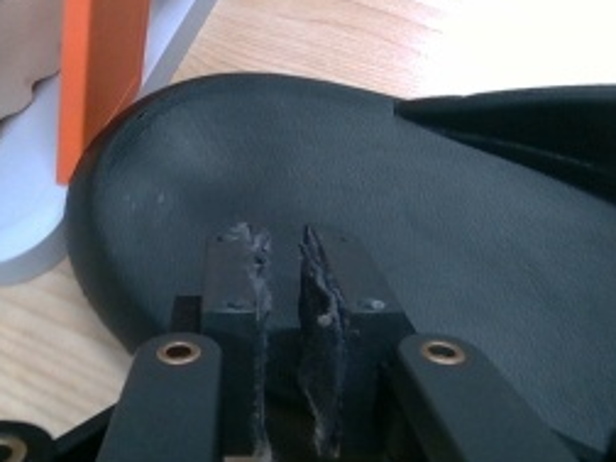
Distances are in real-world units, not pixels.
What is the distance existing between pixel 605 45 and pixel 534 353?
5.10 inches

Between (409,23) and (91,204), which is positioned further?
(409,23)

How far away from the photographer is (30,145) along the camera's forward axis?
141 millimetres

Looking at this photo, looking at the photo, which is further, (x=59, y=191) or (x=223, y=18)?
(x=223, y=18)

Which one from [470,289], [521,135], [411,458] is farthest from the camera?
[521,135]

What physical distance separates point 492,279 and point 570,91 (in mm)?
43

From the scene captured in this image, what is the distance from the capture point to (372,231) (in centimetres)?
12.9

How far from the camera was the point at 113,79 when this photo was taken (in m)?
0.135

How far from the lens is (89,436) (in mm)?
62

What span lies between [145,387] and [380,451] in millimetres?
37

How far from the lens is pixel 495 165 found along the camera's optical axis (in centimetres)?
14.3

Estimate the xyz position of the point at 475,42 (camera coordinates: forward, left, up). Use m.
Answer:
(0.186, -0.055, 0.063)

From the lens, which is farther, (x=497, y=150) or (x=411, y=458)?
(x=497, y=150)

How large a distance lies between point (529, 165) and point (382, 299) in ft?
0.265

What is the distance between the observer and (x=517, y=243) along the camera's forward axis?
0.126 meters

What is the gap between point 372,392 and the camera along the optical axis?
0.078m

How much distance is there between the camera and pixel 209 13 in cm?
18.6

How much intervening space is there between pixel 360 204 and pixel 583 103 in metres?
0.051

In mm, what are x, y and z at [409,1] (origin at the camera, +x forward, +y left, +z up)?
(195, -35, 81)

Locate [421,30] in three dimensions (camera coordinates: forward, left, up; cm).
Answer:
(18.8, -3.8, 6.8)

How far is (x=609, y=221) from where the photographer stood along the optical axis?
130 mm

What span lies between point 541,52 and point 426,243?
0.098m

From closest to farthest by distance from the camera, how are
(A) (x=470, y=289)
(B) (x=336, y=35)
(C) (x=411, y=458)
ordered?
(C) (x=411, y=458) < (A) (x=470, y=289) < (B) (x=336, y=35)
